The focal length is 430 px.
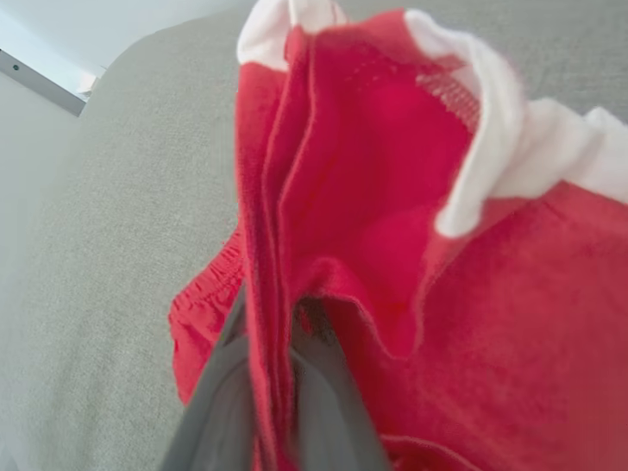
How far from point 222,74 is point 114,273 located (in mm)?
206

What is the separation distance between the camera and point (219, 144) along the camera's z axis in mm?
345

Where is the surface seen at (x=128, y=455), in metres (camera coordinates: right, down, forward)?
(-0.126, 0.150, 0.269)

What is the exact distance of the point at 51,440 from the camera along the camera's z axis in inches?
13.21

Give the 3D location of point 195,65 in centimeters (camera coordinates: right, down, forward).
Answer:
(-12.4, -17.6, 44.8)

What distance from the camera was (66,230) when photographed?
482mm

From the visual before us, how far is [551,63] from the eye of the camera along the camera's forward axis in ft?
0.71

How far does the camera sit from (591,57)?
0.21m

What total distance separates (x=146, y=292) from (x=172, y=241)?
4.4cm

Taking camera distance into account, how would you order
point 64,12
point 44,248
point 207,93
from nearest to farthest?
point 207,93, point 44,248, point 64,12

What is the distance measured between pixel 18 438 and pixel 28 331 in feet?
0.39

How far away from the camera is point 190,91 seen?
42.8 cm

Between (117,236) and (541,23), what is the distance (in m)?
0.36

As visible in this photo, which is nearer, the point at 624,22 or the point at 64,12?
the point at 624,22

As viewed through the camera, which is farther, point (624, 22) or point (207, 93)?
point (207, 93)

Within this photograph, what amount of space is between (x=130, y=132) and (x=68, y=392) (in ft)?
0.93

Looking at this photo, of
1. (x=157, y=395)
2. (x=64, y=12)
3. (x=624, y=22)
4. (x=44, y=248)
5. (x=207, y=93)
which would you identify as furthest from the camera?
(x=64, y=12)

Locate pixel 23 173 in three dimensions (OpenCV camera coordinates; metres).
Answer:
(-0.614, -0.132, 0.871)

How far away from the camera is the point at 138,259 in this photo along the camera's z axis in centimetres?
34.8

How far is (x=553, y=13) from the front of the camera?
0.23 m

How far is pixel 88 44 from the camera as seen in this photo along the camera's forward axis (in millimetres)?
774

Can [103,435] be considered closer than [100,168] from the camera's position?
Yes

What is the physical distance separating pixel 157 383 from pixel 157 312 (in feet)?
0.17
